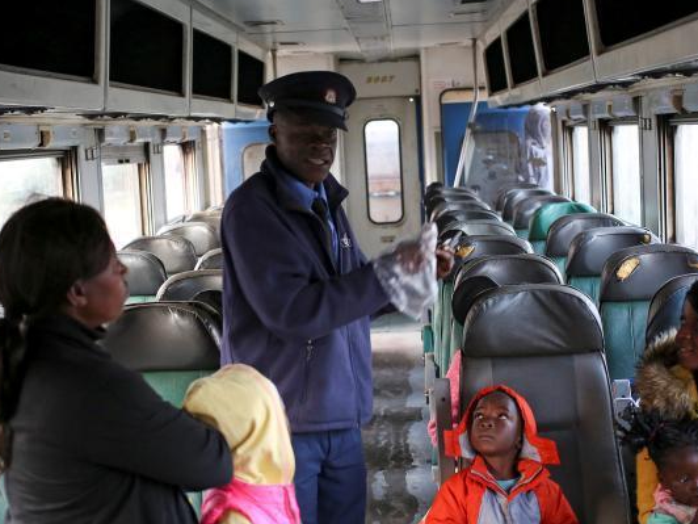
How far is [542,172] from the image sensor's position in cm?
1137

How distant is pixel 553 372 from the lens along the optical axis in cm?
342

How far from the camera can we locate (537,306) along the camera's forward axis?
347 centimetres

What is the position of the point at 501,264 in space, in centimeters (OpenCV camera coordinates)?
(77, 1, 507)

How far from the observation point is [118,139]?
7.09m

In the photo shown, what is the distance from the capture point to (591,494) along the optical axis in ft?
10.8

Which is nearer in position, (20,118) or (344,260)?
(344,260)

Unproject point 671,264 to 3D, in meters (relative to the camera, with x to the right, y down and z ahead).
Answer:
(1.58, 0.01, 4.97)

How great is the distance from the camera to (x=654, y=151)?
22.4 ft

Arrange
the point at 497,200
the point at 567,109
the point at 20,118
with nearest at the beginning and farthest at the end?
the point at 20,118
the point at 567,109
the point at 497,200

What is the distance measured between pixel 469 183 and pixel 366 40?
2.70m

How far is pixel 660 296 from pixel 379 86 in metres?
8.45

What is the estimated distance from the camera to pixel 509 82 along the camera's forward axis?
8033 mm

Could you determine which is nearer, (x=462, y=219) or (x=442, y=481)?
(x=442, y=481)

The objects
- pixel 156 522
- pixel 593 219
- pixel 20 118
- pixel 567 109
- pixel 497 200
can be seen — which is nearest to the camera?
pixel 156 522

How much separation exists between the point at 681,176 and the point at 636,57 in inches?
125

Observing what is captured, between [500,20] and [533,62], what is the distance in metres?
1.34

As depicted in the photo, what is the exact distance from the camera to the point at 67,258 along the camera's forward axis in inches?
64.4

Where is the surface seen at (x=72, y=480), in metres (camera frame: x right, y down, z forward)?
(-0.45, 0.35, 1.63)

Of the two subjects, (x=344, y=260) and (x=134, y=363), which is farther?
(x=134, y=363)

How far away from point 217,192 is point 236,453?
9536 mm

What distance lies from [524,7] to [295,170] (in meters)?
4.32

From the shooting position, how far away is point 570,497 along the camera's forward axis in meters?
3.29
